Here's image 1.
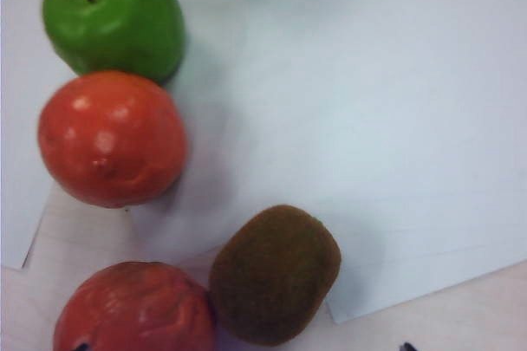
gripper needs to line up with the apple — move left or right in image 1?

left

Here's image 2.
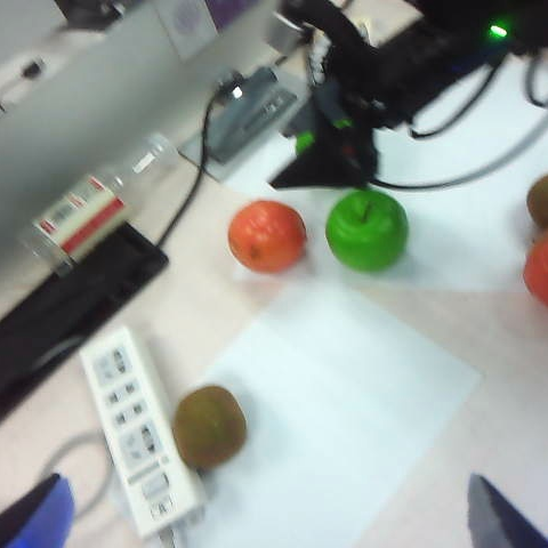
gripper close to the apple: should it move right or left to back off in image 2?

left

